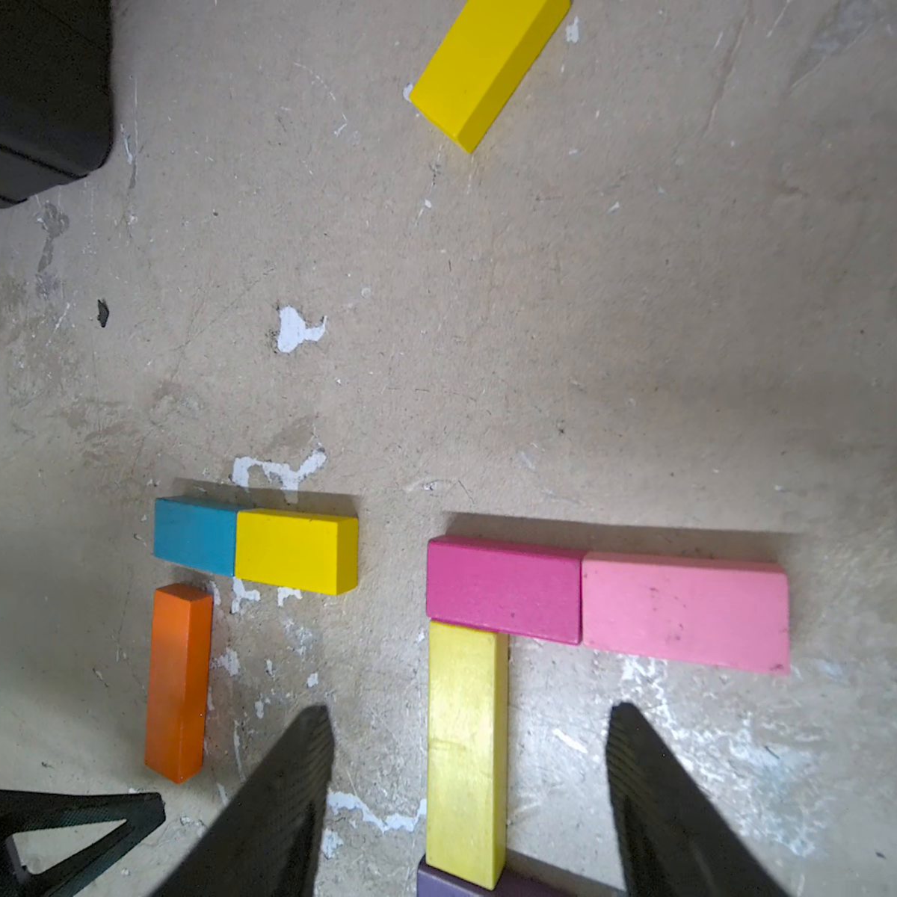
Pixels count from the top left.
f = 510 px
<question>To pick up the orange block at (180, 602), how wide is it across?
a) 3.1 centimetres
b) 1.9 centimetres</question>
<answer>a</answer>
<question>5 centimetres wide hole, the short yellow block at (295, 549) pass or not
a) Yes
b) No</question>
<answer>a</answer>
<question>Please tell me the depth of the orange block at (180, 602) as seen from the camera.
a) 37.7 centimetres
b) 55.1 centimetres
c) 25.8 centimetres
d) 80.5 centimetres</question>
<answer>c</answer>
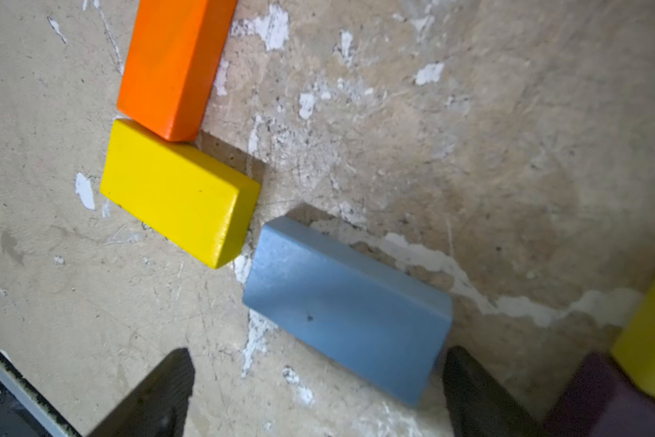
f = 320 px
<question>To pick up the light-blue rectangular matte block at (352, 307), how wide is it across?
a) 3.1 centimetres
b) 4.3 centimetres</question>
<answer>a</answer>
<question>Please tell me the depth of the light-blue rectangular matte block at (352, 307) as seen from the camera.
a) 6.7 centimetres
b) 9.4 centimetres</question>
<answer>b</answer>
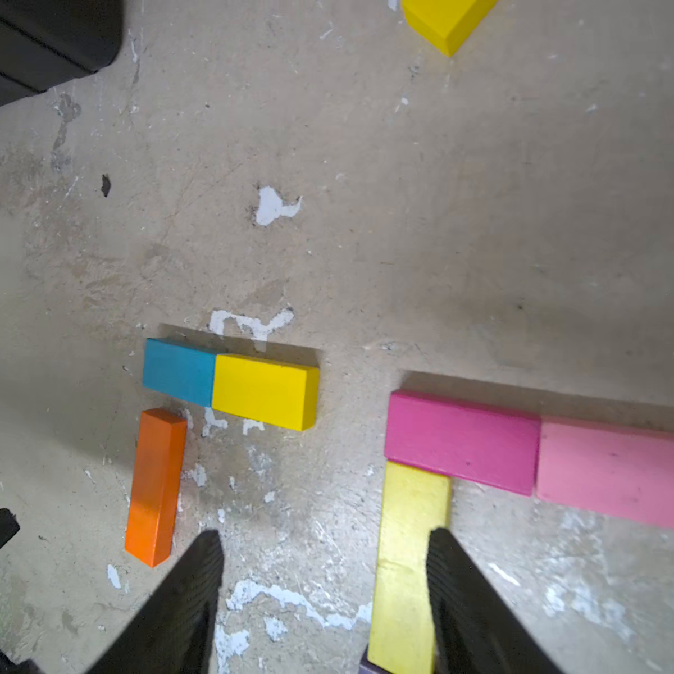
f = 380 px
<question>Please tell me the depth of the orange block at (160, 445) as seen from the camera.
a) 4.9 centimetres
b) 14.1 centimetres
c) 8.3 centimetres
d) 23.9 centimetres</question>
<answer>d</answer>
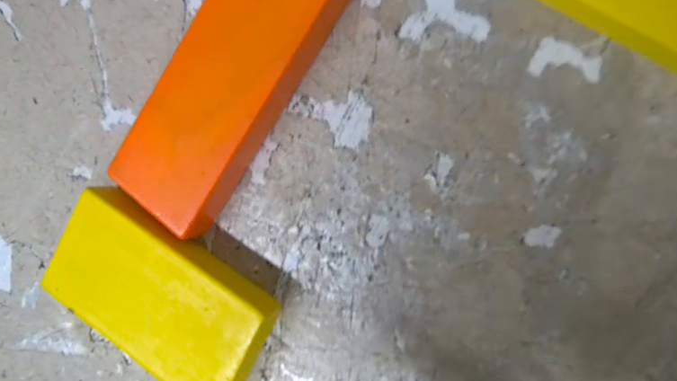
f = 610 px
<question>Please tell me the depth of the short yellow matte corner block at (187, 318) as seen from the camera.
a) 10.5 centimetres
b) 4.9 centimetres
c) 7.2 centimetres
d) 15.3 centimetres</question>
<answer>d</answer>
